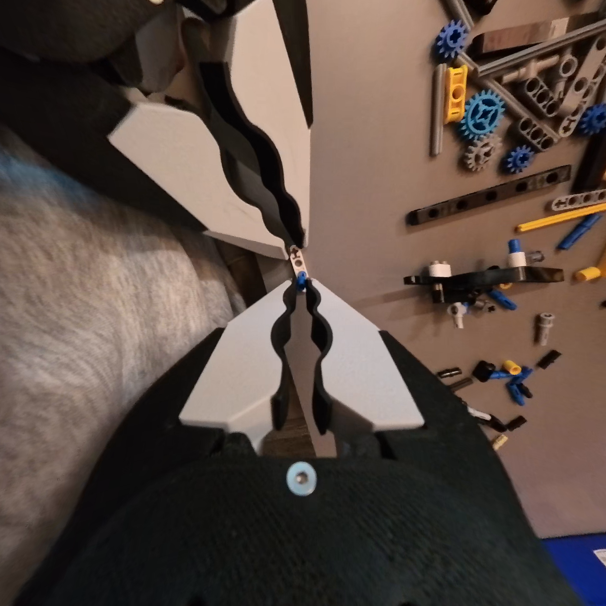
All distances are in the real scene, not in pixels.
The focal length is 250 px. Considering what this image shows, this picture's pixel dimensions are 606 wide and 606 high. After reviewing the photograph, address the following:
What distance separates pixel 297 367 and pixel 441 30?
8.19 inches

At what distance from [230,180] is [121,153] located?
8.3 cm

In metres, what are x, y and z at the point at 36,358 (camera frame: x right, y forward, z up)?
(-0.071, 0.067, -0.015)

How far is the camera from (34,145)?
6.1 cm

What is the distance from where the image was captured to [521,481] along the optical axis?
24.4 centimetres

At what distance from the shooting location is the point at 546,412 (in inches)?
8.37

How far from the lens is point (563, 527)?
27.0 cm

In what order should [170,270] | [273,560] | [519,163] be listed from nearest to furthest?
1. [273,560]
2. [170,270]
3. [519,163]

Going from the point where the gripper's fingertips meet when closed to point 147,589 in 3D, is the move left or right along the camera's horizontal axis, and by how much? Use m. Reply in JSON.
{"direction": "left", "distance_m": 0.023}

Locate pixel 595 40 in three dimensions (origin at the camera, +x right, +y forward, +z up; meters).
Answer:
(0.137, 0.119, 0.122)

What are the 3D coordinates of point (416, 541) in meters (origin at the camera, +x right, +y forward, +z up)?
(0.019, 0.042, -0.040)

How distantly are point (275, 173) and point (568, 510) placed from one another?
0.417 m

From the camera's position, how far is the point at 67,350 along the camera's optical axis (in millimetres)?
74

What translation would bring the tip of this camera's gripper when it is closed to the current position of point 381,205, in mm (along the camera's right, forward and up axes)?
(48, 2, 45)

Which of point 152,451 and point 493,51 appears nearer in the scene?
point 152,451

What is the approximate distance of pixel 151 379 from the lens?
0.318ft

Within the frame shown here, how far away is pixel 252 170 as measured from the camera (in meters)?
0.145

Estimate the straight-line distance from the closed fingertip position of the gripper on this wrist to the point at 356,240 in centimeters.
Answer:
4.4

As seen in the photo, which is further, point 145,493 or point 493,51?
point 493,51

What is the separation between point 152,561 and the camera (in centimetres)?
4.0

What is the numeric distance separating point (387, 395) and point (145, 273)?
0.100 m

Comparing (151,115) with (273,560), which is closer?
(273,560)

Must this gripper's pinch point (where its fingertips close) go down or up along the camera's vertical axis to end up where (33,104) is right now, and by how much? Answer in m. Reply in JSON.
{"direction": "up", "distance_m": 0.031}

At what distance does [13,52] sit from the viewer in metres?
0.052

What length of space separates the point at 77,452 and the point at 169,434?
0.093ft

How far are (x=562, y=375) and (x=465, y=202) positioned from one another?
16.6 cm

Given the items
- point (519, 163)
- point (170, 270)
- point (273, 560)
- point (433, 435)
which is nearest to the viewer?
point (273, 560)
